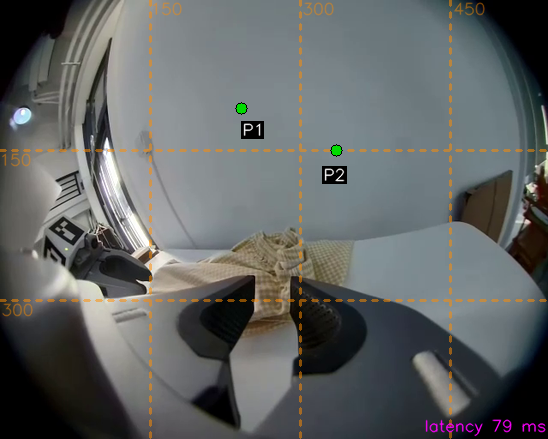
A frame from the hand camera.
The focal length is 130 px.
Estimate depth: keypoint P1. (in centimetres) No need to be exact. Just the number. 26
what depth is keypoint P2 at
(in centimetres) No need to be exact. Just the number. 25
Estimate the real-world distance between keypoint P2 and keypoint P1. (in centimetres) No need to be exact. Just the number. 25
